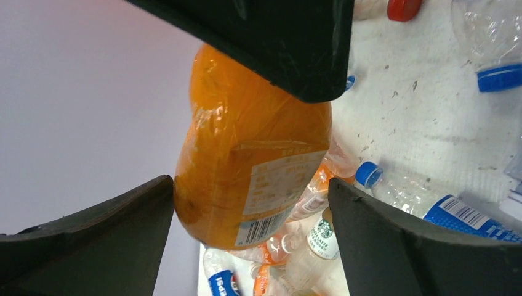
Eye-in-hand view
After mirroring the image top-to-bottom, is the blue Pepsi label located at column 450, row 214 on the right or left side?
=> right
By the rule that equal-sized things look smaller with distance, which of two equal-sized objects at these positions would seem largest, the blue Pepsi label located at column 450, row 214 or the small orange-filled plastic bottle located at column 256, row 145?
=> the small orange-filled plastic bottle
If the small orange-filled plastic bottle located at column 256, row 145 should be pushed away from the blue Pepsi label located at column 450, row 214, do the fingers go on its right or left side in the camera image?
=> right
